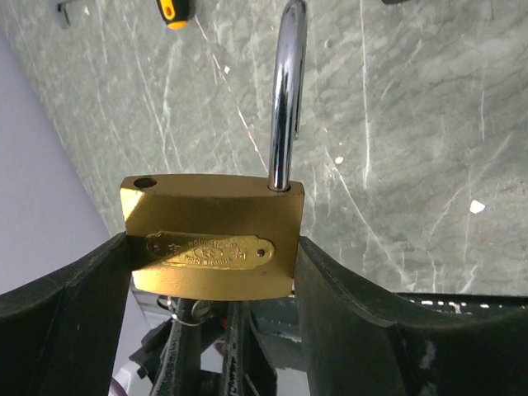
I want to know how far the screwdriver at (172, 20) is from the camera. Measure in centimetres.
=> 34
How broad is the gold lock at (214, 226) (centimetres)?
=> 6
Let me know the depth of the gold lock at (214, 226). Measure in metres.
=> 0.13
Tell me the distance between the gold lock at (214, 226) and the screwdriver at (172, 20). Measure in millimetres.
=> 280
